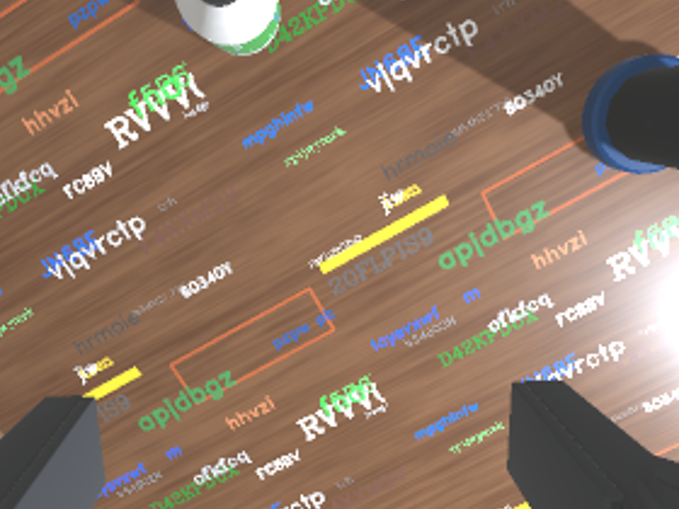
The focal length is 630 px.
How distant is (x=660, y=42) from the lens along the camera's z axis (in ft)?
1.681

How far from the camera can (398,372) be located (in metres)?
0.564

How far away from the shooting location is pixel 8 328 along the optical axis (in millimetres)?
526

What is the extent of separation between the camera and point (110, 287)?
524mm

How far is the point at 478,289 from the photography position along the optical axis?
21.67 inches

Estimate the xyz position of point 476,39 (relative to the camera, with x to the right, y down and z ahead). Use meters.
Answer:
(0.104, -0.165, 0.501)

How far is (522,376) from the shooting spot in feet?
1.883

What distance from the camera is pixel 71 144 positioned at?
1.621 feet

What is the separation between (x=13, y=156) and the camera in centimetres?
49.2

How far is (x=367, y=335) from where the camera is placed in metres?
0.553
